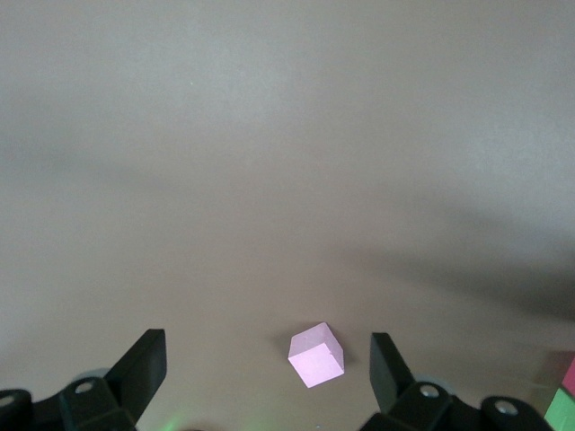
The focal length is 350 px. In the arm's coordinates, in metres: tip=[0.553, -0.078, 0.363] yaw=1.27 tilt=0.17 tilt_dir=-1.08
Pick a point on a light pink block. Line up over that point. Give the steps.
Light pink block: pixel (316, 354)
Spot straight below the gripper: (312, 209)
Gap right in the picture ≈ 0.008 m
Gap up in the picture ≈ -0.208 m
Picture right, in the arm's axes = (cos(yaw), sin(yaw)) = (cos(1.27), sin(1.27)) = (0.296, 0.955)
Picture up, in the arm's axes = (-sin(yaw), cos(yaw)) = (-0.955, 0.296)
Move = gap right × picture right + gap up × picture up = 0.008 × (0.296, 0.955) + (-0.208) × (-0.955, 0.296) = (0.201, -0.054) m
Target = tip + move = (0.553, -0.078) + (0.201, -0.054) = (0.754, -0.132) m
Length of the move = √(0.201² + (-0.054)²) = 0.208 m
Lined up already (within 0.02 m)? 0.208 ≥ 0.02, so no
